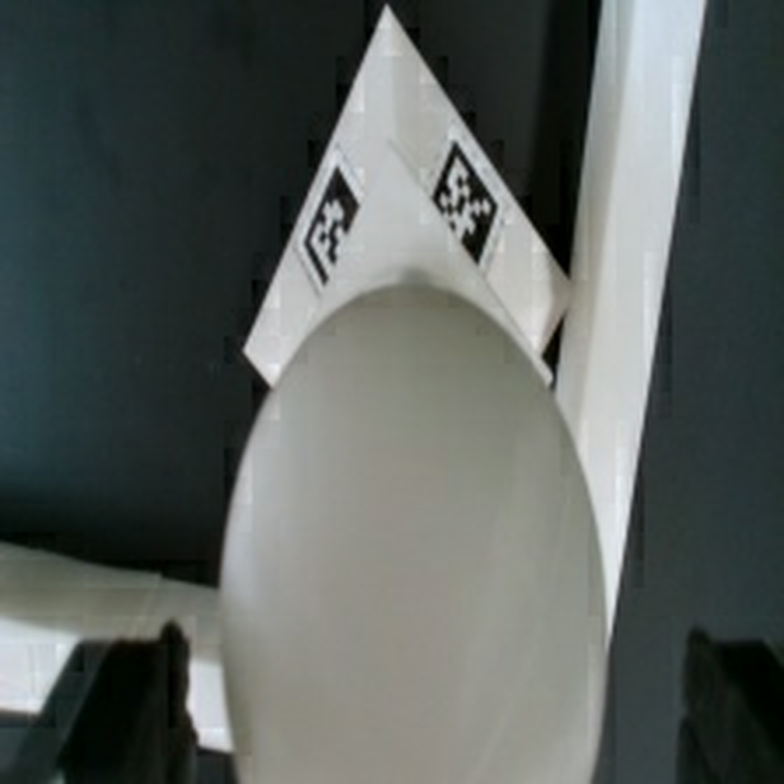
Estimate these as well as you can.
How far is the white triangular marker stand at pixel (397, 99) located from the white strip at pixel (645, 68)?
0.077 m
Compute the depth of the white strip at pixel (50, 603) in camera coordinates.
0.209 m
